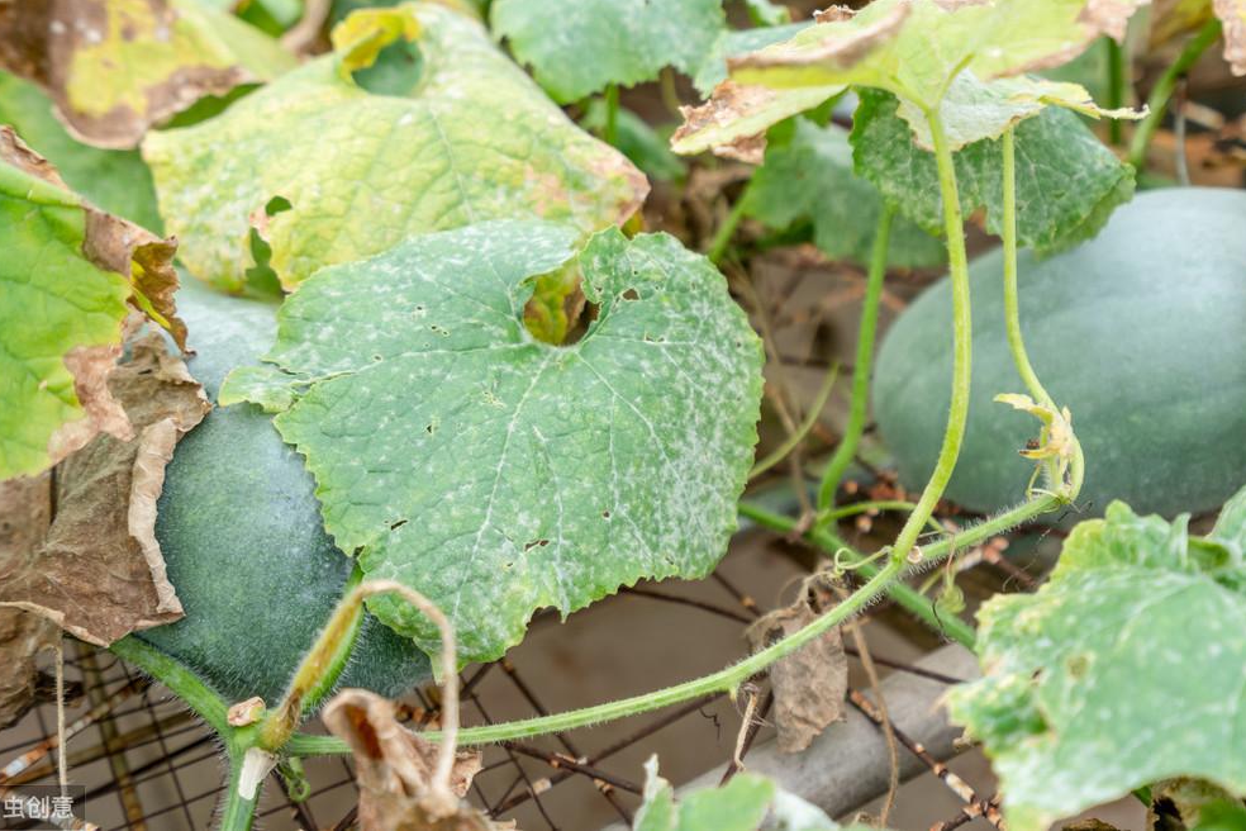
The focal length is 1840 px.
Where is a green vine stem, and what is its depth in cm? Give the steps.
Location: (959, 345)
Edge pixels: (899, 564), (940, 117)
Apparent span = √((940 − 899)² + (564 − 117)²) = 449 px
Actual span ≈ 17.0 cm
Depth = focal length × actual span / apparent span = 1840 × 17.0 / 449 = 69.7 cm
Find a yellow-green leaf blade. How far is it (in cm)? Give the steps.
Location: (381, 158)
Edge pixels: (157, 185), (618, 153)
Apparent span = √((618 − 157)² + (185 − 153)²) = 462 px
Actual span ≈ 21.5 cm
Depth = focal length × actual span / apparent span = 1840 × 21.5 / 462 = 85.6 cm
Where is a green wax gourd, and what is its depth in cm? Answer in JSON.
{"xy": [1116, 362], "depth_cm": 88.2}
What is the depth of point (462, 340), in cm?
75.1
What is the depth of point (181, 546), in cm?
74.7
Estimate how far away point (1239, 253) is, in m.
0.90
